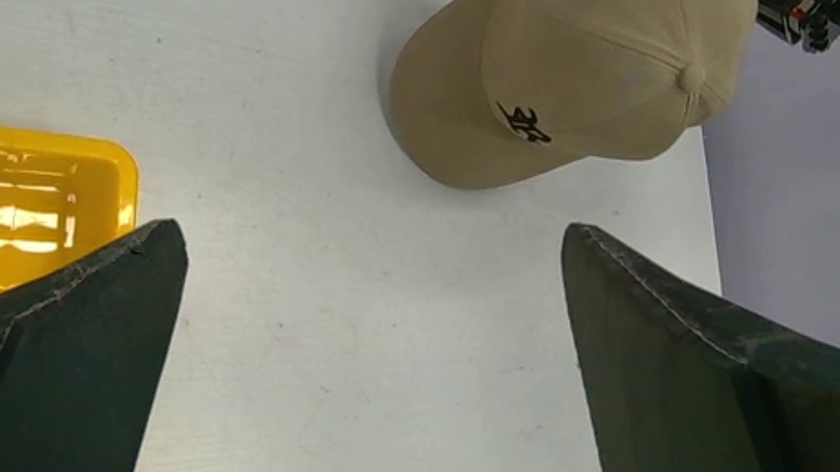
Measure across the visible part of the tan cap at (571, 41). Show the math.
Actual span ≈ 25.5 cm
Opposite edges: (393, 74), (756, 8)
Apparent span = √((756 − 393)² + (74 − 8)²) = 369 px
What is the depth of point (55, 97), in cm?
41.7
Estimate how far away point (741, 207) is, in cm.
87.1
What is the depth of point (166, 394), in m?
0.426
